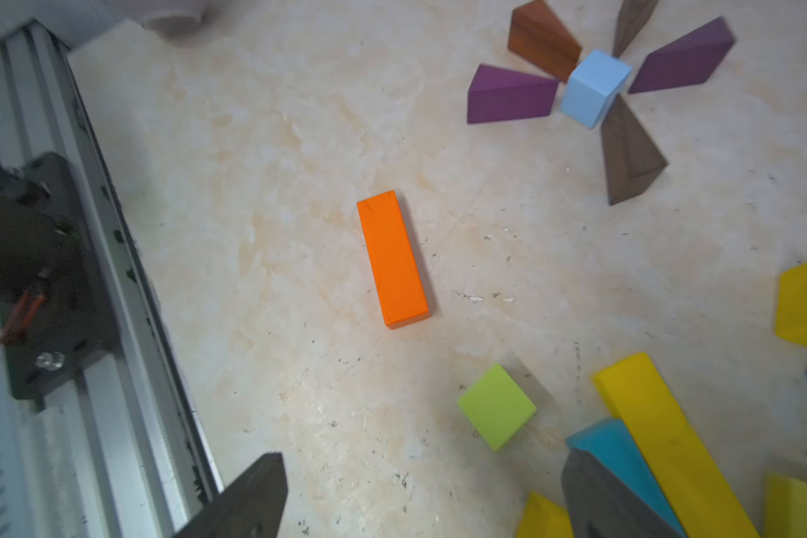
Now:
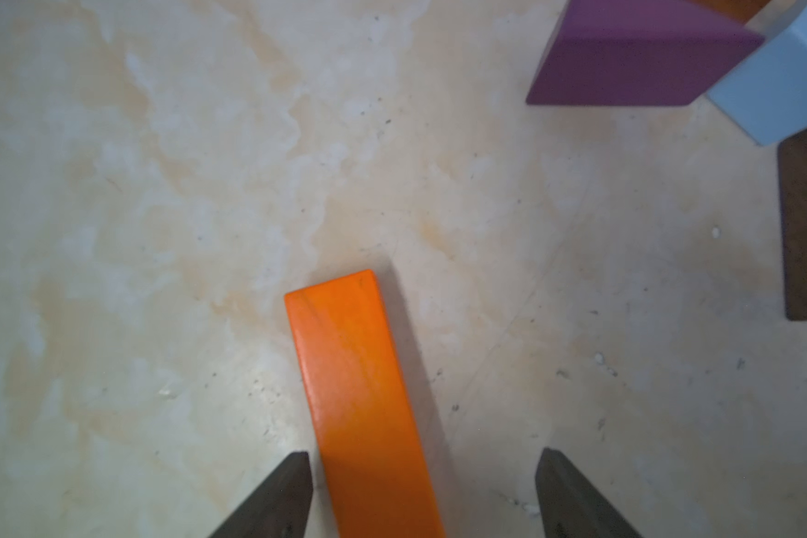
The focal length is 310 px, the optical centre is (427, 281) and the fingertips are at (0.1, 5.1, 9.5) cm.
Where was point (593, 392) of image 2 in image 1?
[503, 245]
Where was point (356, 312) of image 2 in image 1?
[387, 206]
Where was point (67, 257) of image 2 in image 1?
[265, 203]
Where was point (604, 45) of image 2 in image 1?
[490, 93]
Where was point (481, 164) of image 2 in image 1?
[446, 151]
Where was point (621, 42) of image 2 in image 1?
[496, 91]
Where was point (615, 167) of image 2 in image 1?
[513, 146]
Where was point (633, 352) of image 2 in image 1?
[524, 226]
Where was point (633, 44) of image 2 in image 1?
[502, 91]
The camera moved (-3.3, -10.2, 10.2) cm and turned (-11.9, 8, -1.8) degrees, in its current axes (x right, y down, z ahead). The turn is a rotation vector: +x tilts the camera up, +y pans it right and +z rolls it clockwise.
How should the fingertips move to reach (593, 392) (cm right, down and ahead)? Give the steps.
Match in image 1: (503, 245)
Lens distortion: small
Without the rotation = (503, 245) rotated by (11.9, -8, 1.8) degrees = (463, 181)
Shift in y = 181 − 392 = -211 px
Pixels from centre = 181 − 281 = -100 px
Depth = (focal length × move down − pixels from centre × move ahead) / shift = (310 × (-10.2) − (-100) × 10.2) / (-211) = (-3162 − (-1020)) / (-211) = -2142 / (-211) = 10.2 cm
Right of the camera ≈ 5.5 cm
Down from the camera ≈ 3.3 cm
Offset = (right, down, depth) − fingertips = (5.5, 3.3, 10.2) − (0.1, 5.1, 9.5) = (5.4, -1.8, 0.7) cm
If I closed now, would that point be between the fingertips? no
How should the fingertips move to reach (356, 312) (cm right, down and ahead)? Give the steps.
Match in image 1: (387, 206)
Lens distortion: small, but non-square pixels can throw off triangulation
Estimated depth ≈ 9.2 cm
Right of the camera = (x − centre x) × depth / focal length = (356 − 427) × 9.2 / 310 = -2.1 cm
Down from the camera = (y − centre y) × depth / focal length = (312 − 281) × 9.2 / 310 = 0.9 cm
Offset = (right, down, depth) − fingertips = (-2.1, 0.9, 9.2) − (0.1, 5.1, 9.5) = (-2.2, -4.2, -0.3) cm
If I closed now, would that point be between the fingertips? no
